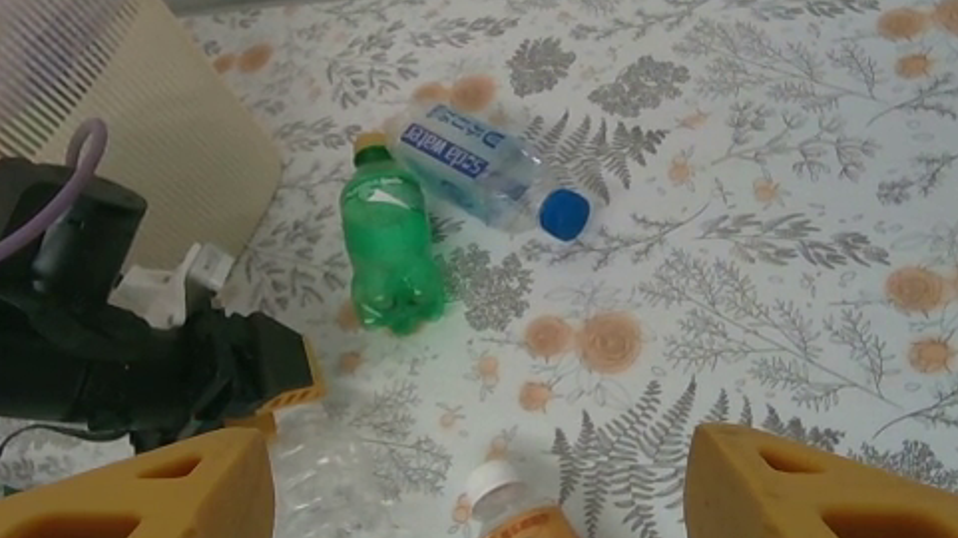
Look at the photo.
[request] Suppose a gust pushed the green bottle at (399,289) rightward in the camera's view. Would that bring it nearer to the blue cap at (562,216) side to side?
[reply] Yes
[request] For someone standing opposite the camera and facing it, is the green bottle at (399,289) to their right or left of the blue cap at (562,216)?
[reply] Right
